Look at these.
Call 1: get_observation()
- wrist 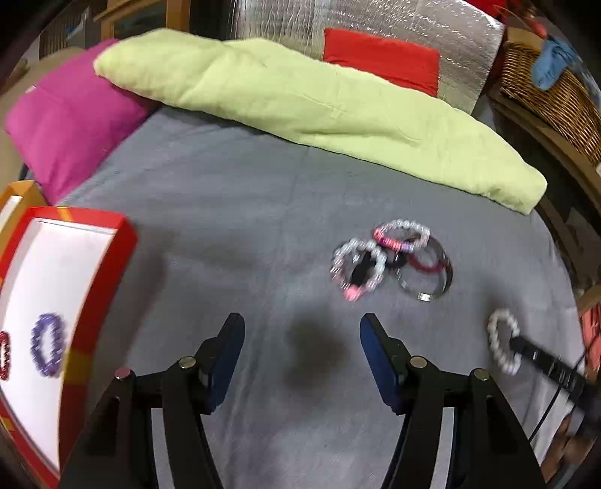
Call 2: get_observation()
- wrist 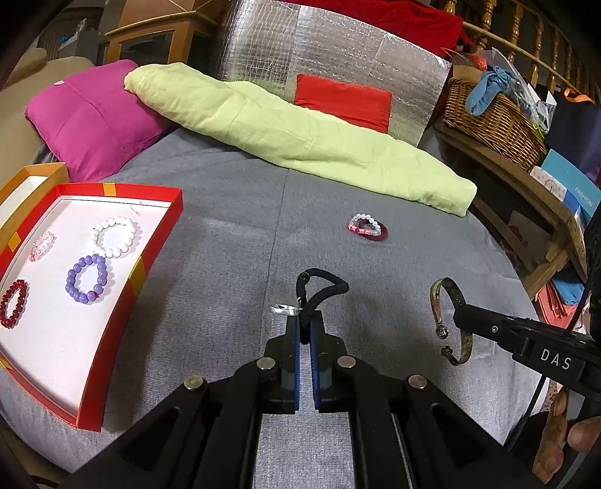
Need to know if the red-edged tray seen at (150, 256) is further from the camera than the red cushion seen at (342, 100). nope
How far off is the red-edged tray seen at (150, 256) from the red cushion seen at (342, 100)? They're about 89.5 cm apart.
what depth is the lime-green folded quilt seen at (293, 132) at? Somewhere near 38.3 cm.
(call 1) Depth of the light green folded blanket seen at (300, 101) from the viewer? Close to 23.9 cm.
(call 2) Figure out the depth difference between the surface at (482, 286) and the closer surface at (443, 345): By about 10.6 cm.
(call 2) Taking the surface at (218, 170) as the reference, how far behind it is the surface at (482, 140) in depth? It's 16.5 cm farther away.
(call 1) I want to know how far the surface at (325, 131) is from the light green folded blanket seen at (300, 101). Straight line: 5.3 cm.
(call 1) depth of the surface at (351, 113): Estimated at 25.1 cm.
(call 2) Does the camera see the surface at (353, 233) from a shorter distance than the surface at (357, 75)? yep
